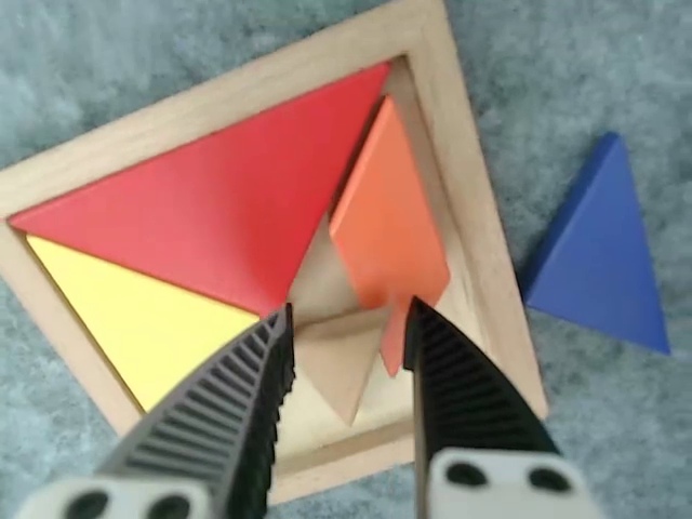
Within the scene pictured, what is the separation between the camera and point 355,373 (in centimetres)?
12.7

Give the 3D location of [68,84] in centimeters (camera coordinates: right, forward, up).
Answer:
(-6.1, 11.3, 3.9)

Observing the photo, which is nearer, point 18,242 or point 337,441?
point 18,242

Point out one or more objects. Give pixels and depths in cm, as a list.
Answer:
- dark blue triangle (600, 254): 12.5 cm
- orange parallelogram (389, 231): 11.6 cm
- square wooden tray (470, 162): 11.2 cm
- large red triangle (207, 207): 11.3 cm
- yellow triangle (142, 325): 12.7 cm

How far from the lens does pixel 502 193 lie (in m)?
0.13

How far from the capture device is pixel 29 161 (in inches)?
4.30

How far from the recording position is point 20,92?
0.11 meters

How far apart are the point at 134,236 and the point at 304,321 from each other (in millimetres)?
47

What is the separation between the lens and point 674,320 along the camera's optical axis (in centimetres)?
13.5

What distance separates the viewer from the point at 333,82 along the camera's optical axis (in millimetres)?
103

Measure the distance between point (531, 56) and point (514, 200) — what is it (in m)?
0.03

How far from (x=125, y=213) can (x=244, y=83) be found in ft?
0.13

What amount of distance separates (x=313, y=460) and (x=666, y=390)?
0.330ft

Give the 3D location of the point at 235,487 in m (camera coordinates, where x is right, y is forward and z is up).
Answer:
(-0.015, 0.076, -0.036)

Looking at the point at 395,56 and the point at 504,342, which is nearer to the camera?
the point at 395,56

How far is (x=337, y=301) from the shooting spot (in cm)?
12.7

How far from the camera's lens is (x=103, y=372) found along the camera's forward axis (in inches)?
5.16

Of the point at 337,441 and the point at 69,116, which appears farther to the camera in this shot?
the point at 337,441
